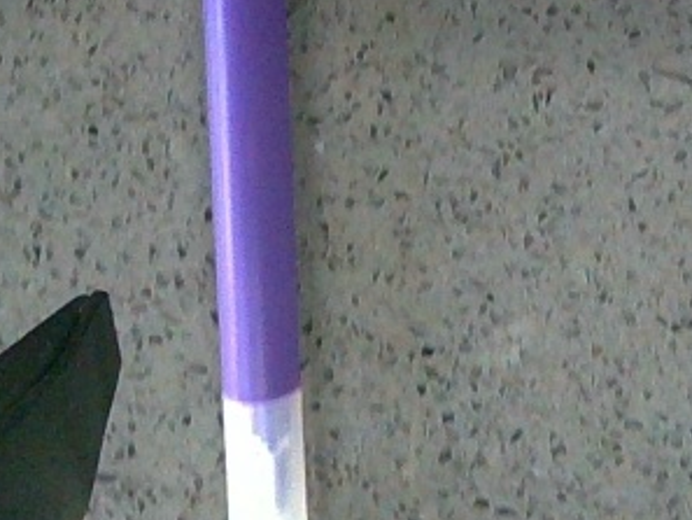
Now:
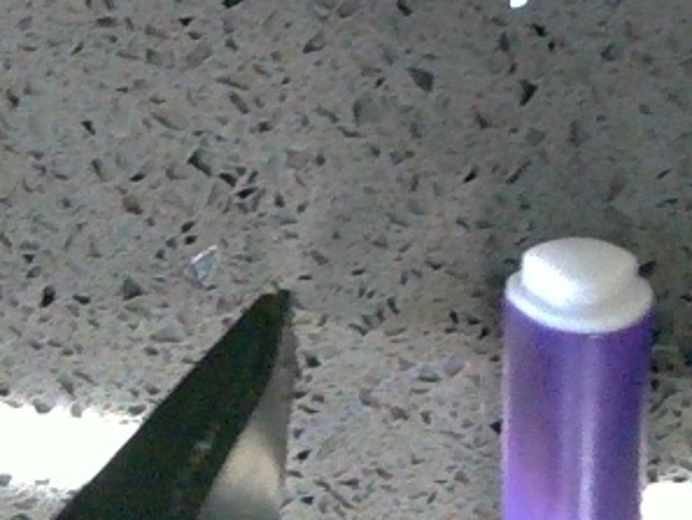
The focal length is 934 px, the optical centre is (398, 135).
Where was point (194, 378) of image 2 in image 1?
on the gripper
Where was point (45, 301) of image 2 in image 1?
out of view
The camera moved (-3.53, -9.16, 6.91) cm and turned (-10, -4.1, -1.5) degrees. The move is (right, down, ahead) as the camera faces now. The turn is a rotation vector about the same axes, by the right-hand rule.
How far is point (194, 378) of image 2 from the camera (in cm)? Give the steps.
Same point in image 1: it moves with the camera, so can't triangulate
Depth by eye ≈ 8.3 cm
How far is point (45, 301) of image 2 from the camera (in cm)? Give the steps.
Same point in image 1: out of view, so can't triangulate
Depth by eye ≈ 11.3 cm
